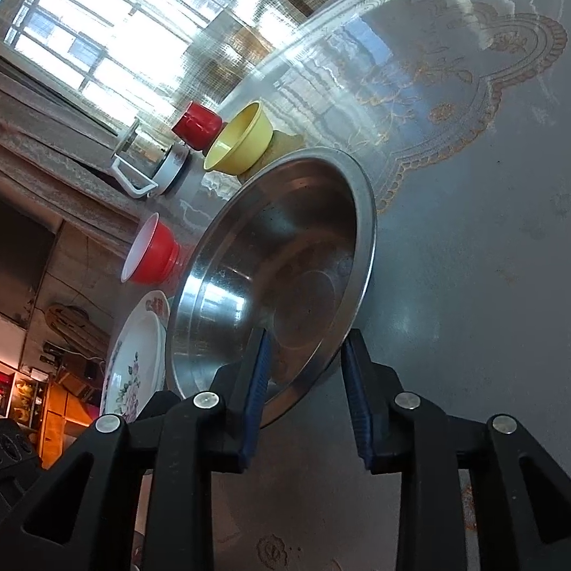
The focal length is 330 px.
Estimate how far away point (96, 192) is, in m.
1.002
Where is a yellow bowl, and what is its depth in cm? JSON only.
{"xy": [241, 142], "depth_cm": 36.2}
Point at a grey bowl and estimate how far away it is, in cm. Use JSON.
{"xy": [282, 260], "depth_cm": 23.3}
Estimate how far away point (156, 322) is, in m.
0.290
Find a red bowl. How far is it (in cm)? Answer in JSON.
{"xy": [151, 256], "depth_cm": 41.2}
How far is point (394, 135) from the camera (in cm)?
23.2
